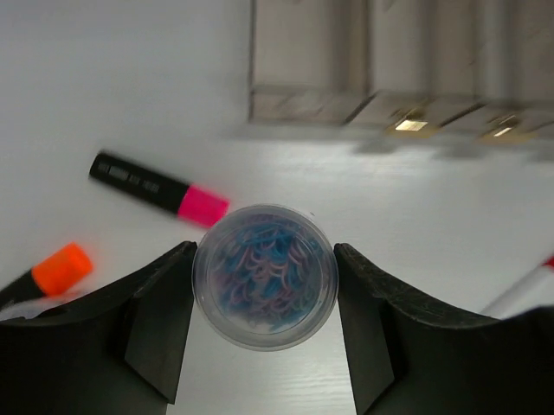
Let me know the depth of point 292,255. Tell me briefly.

Along the camera's viewing axis, point 292,255 is 13.7 cm out.

How far is point 383,245 to point 292,255? Use a full sentence.

A string stretched from point 383,245 to point 292,255 would measure 16.5 cm.

distance camera point 383,245
Use a full sentence.

The distance from the camera to point 383,245 comes out to 28.0 cm.

Point 50,81 is further than point 111,375 by how much? Use a full sentence.

Taking point 111,375 as the reference, point 50,81 is farther away by 18.5 cm.

Find the distance between point 192,57 and point 254,217. Tell me briefly.

The Euclidean distance from point 192,57 to point 254,217 measures 19.1 cm.

What's the length of the vector from point 111,375 to point 50,81? Use a full sentence.

Point 50,81 lies at a distance from point 111,375 of about 26.9 cm.

Report the depth value at point 254,217. Use a full sentence.

In this image, the depth of point 254,217 is roughly 14.0 cm.

camera to point 417,241 distance pls
Tell me briefly.

Point 417,241 sits 28.3 cm from the camera.

